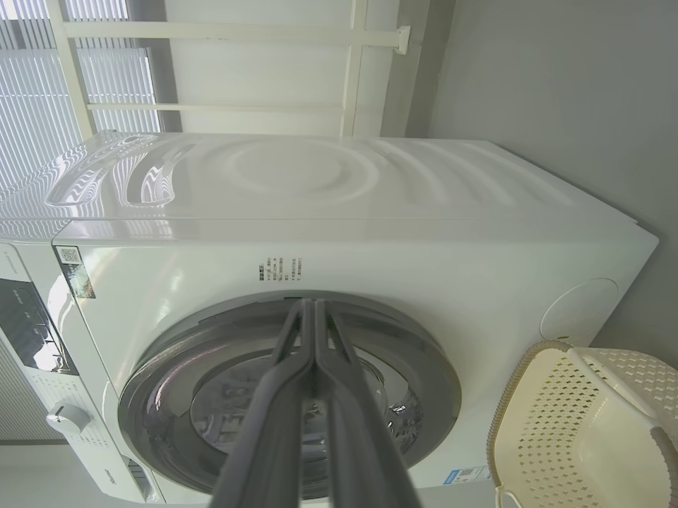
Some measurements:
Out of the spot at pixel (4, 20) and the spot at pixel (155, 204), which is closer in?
the spot at pixel (155, 204)
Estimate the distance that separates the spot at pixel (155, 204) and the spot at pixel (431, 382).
around 415 mm
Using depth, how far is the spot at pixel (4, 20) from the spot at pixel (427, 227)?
around 1456 mm
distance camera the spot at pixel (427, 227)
around 415 mm
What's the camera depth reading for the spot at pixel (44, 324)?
around 370 mm
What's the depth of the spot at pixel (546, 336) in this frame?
around 503 mm
